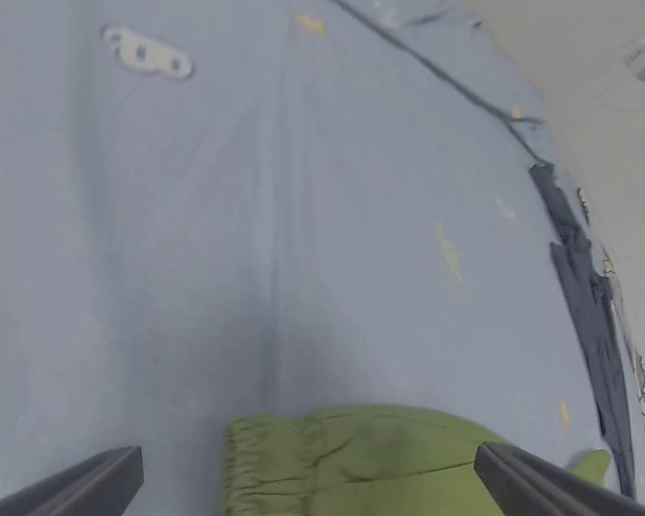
**Question:** in the picture how much farther away the spot at x=363, y=55 is than the spot at x=123, y=155
**Answer:** 21.1 centimetres.

**Question:** So which is further, the spot at x=361, y=317 or the spot at x=533, y=222?
**Answer:** The spot at x=533, y=222.

**Question:** How far away does the spot at x=589, y=135 sit from the point where this was shot?
**Answer:** 99.8 centimetres.

